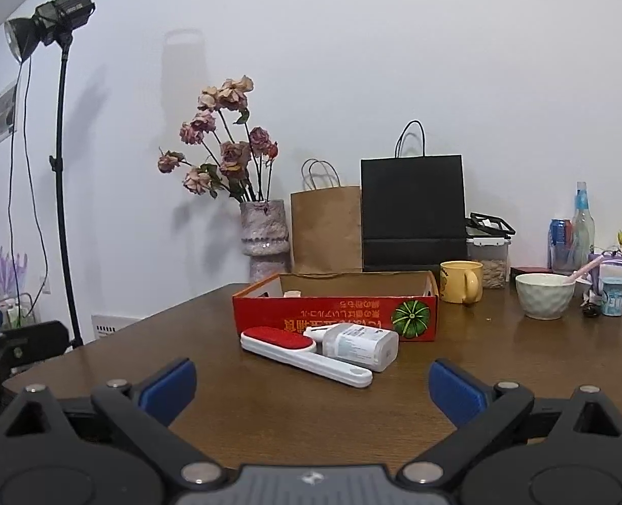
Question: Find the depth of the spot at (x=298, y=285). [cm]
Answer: Looks like 82.9 centimeters.

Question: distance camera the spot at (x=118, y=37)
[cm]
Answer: Around 125.9 centimeters.

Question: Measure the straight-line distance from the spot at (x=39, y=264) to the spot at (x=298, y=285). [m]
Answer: It comes to 1.552 meters.

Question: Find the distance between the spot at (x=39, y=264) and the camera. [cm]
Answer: 157.3 centimeters, roughly.

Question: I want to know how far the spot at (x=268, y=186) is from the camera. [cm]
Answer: I'd estimate 111.9 centimeters.

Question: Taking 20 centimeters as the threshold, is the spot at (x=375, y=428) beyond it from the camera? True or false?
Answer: True.

